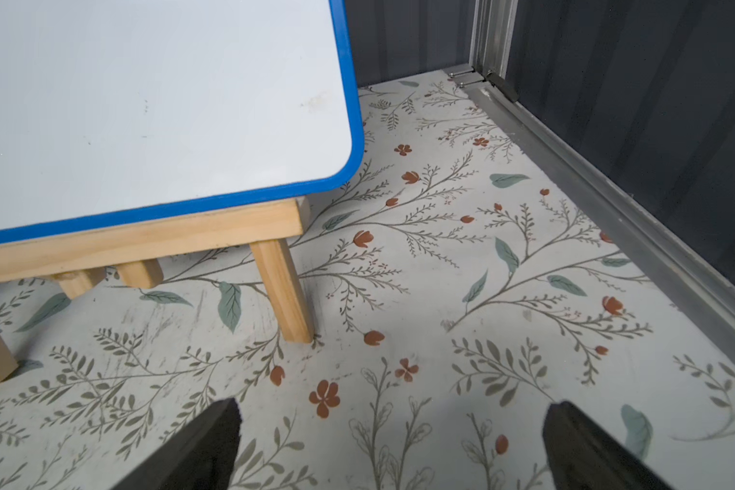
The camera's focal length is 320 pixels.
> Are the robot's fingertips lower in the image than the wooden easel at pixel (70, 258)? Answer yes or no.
Yes.
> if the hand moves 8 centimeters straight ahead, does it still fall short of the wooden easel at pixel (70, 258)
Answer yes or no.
no
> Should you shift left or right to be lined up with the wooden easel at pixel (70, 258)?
Left, as far as I can tell.
